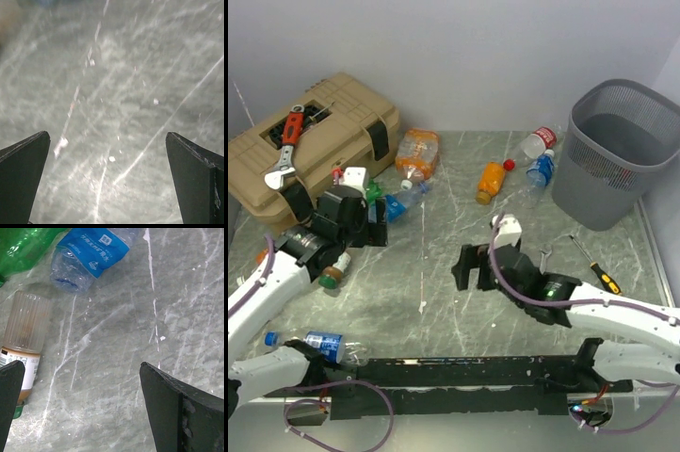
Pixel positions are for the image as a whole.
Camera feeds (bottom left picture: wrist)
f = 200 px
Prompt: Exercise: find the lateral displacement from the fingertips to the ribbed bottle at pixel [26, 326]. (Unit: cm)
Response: For the ribbed bottle at pixel [26, 326]: 7.8 cm left.

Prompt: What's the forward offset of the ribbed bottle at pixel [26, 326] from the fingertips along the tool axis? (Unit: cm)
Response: Close to 10.2 cm.

